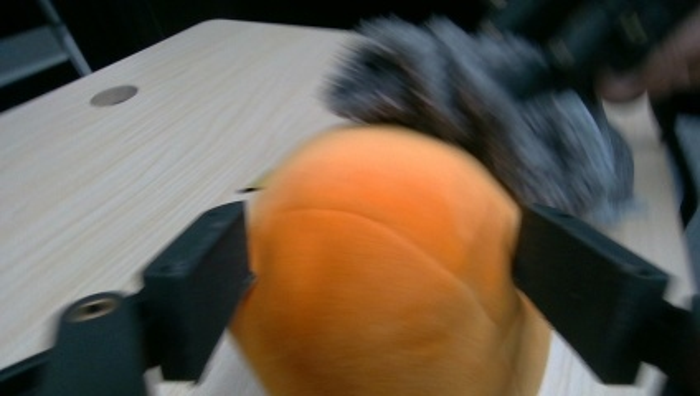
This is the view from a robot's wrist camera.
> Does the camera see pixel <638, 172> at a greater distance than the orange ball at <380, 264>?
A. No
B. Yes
B
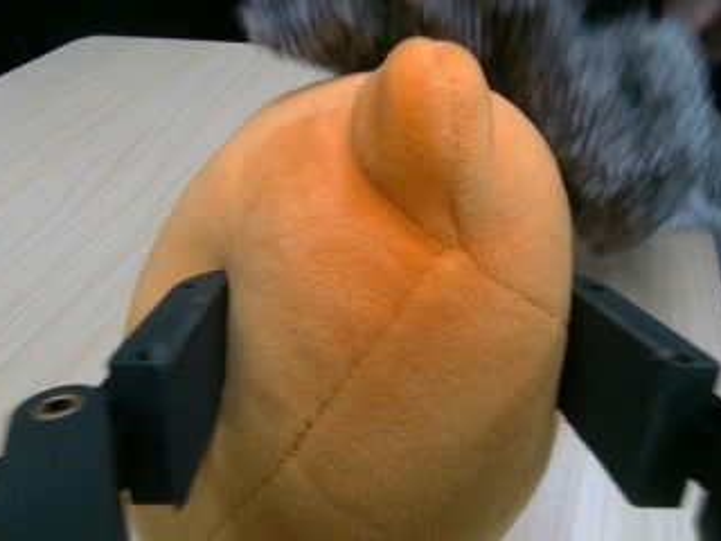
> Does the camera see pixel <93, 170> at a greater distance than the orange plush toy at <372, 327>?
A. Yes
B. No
A
